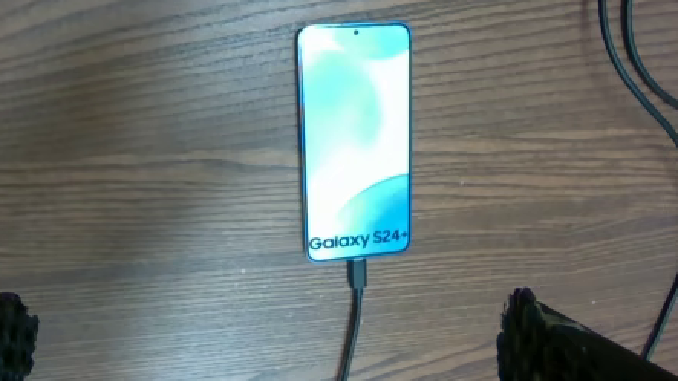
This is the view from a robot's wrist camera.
**Question:** 2in: is the phone at (354, 54) wider than that?
1. No
2. Yes
**Answer:** 2

**Question:** What's the z-distance of the phone at (354, 54) from the camera?
1. 12.6in
2. 5.9in
**Answer:** 1

